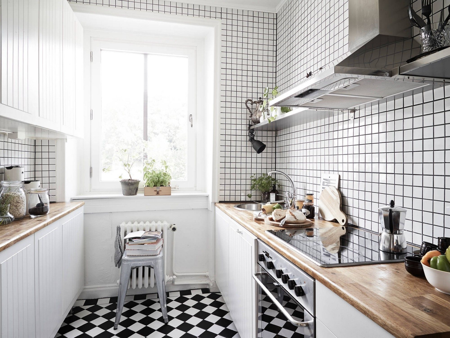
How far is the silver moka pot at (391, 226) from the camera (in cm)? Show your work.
Edges: (392, 200), (393, 253)
Physical size ≈ 21.4 cm
Size in pixels = sqrt((393 - 392)^2 + (253 - 200)^2) = 53 px
Focal length ≈ 280 px
Distance from the camera = focal length * physical size / size in pixels = 280 * 21.4 / 53 = 113.1 cm
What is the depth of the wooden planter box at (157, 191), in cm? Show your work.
Edges: (144, 190), (170, 190)
Physical size ≈ 25.8 cm
Size in pixels = 170 - 144 = 26 px
Distance from the camera = focal length * physical size / size in pixels = 280 * 25.8 / 26 = 277.8 cm
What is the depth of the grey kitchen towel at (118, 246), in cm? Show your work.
Edges: (119, 225), (118, 267)
Physical size ≈ 36.8 cm
Size in pixels = sqrt((119 - 118)^2 + (267 - 225)^2) = 42 px
Distance from the camera = focal length * physical size / size in pixels = 280 * 36.8 / 42 = 245.3 cm
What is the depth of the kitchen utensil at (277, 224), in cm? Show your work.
Edges: (264, 221), (311, 224)
Physical size ≈ 27.9 cm
Size in pixels = sqrt((311 - 264)^2 + (224 - 221)^2) = 47 px
Distance from the camera = focal length * physical size / size in pixels = 280 * 27.9 / 47 = 166.2 cm
